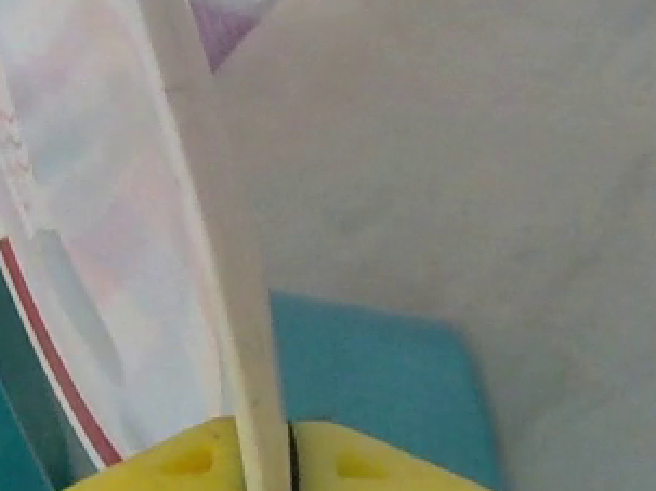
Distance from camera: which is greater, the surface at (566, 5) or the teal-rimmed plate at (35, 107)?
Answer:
the surface at (566, 5)
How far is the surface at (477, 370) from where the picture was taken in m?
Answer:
0.421 meters
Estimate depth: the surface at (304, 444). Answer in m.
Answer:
0.086 meters
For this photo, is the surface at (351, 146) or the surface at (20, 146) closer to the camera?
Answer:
the surface at (20, 146)
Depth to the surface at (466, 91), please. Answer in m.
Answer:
0.443 meters
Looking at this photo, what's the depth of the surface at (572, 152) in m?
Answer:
0.393 meters
